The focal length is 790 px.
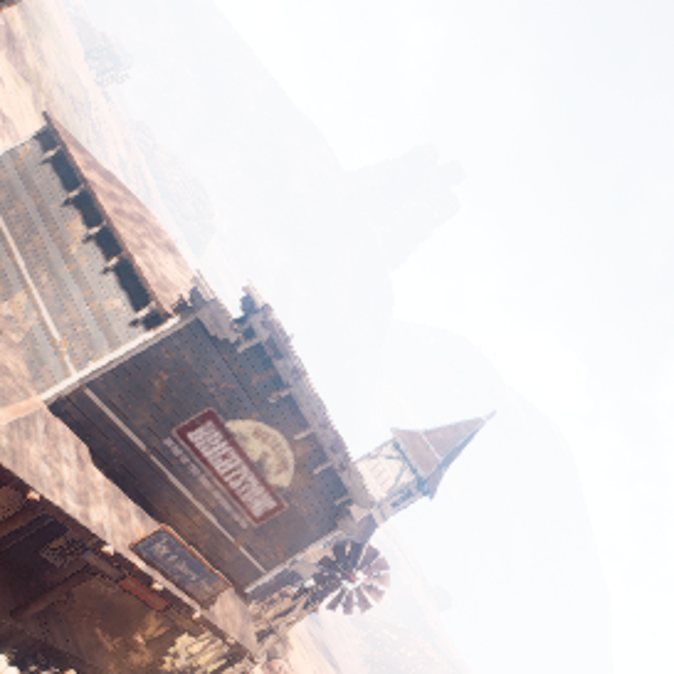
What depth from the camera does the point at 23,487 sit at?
14263 millimetres

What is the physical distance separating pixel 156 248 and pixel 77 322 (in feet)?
10.2

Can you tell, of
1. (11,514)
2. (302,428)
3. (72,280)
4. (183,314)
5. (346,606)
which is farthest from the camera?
(346,606)

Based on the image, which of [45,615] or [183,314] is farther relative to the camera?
[45,615]

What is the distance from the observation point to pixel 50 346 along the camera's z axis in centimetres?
1694

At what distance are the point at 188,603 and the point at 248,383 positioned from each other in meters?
5.40

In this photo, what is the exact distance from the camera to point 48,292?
58.9 feet

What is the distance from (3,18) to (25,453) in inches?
2159

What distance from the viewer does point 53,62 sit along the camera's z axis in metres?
77.4

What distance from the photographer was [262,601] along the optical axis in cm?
4620

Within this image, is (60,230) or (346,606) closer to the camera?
(60,230)

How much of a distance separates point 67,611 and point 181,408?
20.1 feet

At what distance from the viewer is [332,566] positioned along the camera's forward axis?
89.9 feet

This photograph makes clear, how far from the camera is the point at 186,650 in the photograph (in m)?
29.9

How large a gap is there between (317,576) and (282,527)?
5.92m

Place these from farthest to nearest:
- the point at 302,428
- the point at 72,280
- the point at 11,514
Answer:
the point at 302,428 → the point at 72,280 → the point at 11,514

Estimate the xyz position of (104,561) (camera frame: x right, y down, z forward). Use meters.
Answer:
(-4.77, 4.79, 16.57)

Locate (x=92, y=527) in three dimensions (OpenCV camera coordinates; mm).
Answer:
(-4630, 3777, 15474)

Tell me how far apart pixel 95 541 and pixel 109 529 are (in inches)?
16.1

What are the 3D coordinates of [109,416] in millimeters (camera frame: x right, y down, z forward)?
(-4572, 1807, 17000)

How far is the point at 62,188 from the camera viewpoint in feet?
65.8

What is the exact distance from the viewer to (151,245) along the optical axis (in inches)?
762

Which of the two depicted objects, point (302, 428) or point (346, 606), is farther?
point (346, 606)
